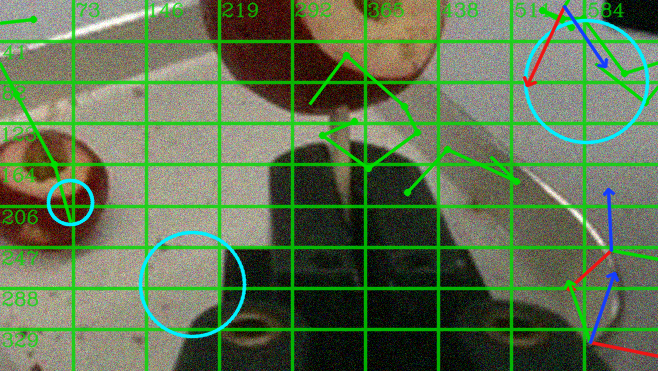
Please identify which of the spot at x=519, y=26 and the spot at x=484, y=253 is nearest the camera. For the spot at x=519, y=26 versus the spot at x=484, y=253, closer to the camera is the spot at x=484, y=253.
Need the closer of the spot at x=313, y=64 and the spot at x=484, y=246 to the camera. Measured from the camera, the closer of the spot at x=313, y=64 and the spot at x=484, y=246 is the spot at x=313, y=64.
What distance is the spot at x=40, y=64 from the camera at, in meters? The z-distance from the camera to the spot at x=40, y=64 is 0.203 m.
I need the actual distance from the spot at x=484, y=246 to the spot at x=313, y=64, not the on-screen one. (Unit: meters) The spot at x=484, y=246 and the spot at x=313, y=64 are 0.149 m apart.
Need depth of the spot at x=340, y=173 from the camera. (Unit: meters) The camera sees the spot at x=340, y=173 at a depth of 0.091 m.
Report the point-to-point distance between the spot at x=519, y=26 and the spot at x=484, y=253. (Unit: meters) The 3D distance between the spot at x=519, y=26 and the spot at x=484, y=253 comes to 0.131 m.
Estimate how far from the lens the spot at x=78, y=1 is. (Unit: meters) Relative to the camera, the spot at x=78, y=1 sits at a depth of 0.248 m.
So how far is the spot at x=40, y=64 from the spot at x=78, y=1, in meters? The distance separating the spot at x=40, y=64 and the spot at x=78, y=1 is roughly 0.054 m.
